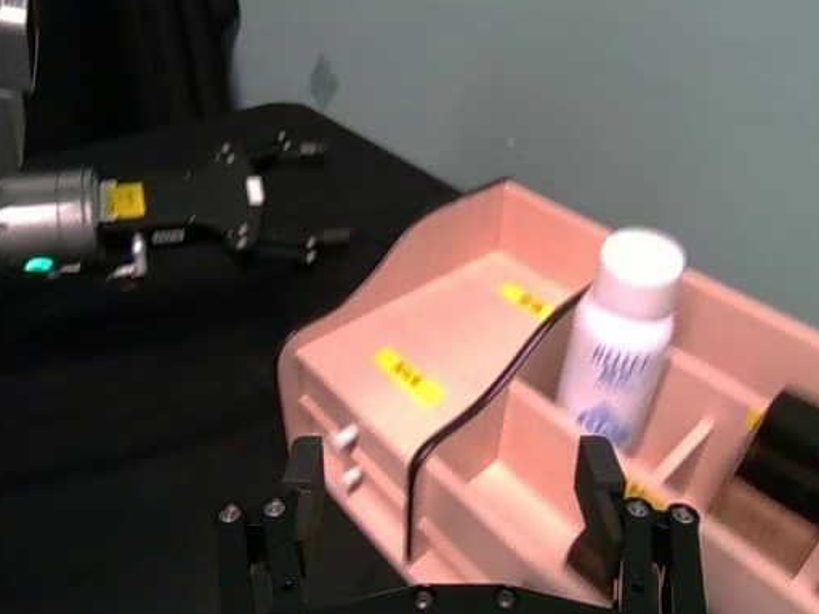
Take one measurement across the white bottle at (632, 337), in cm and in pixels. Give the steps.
Actual span ≈ 4.0 cm
Edge pixels: (574, 322), (667, 347)
Apparent span = sqrt((667 - 574)^2 + (347 - 322)^2) = 96 px
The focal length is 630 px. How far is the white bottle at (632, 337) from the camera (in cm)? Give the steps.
Depth = focal length * actual span / apparent span = 630 * 4.0 / 96 = 26.2 cm
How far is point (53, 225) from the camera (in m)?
0.355
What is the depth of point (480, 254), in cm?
44.5
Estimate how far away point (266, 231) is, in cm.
39.5
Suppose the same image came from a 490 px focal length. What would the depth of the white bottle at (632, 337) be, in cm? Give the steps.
Depth = focal length * actual span / apparent span = 490 * 4.0 / 96 = 20.4 cm
